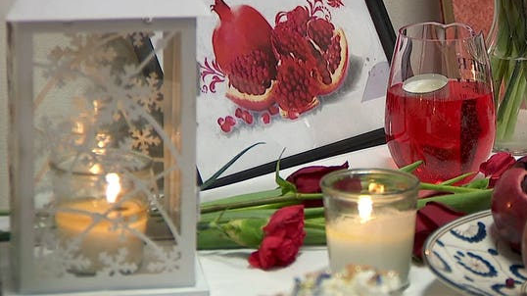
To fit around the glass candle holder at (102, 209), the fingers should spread 7 cm.
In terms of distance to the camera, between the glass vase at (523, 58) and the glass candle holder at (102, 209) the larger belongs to the glass vase.
